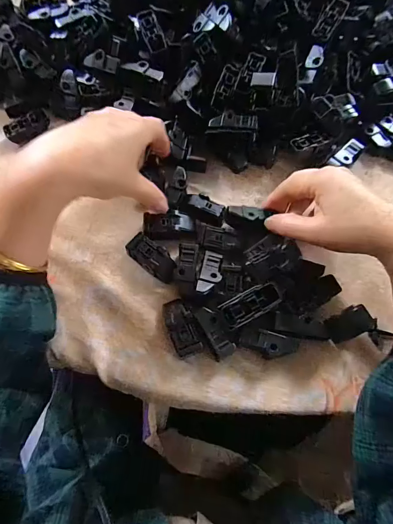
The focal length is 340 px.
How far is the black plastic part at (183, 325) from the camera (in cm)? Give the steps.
Edge pixels: (173, 300), (190, 356)
Actual size ≈ 4.8 cm
Size in pixels = √((190 − 173)² + (356 − 300)²) = 59 px
Depth = focal length × actual size / size in pixels = 340 × 4.8 / 59 = 27.7 cm
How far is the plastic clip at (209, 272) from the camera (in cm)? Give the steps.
Edge pixels: (214, 252), (204, 294)
Actual size ≈ 3.6 cm
Size in pixels = √((214 − 204)² + (294 − 252)²) = 43 px
Depth = focal length × actual size / size in pixels = 340 × 3.6 / 43 = 28.5 cm
